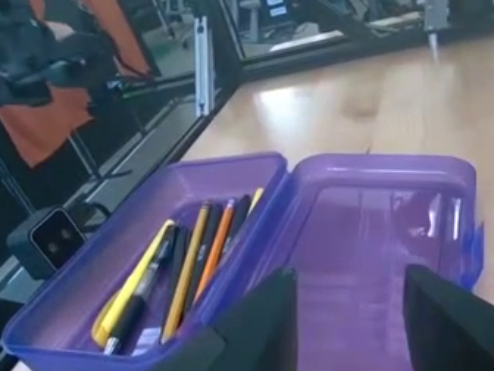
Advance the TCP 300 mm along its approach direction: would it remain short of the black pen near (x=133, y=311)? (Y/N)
N
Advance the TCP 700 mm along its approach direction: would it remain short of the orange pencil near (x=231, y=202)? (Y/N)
N
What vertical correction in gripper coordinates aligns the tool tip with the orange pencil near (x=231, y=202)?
down 81 mm
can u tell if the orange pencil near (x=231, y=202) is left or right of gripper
left
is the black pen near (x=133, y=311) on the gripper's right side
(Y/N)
N
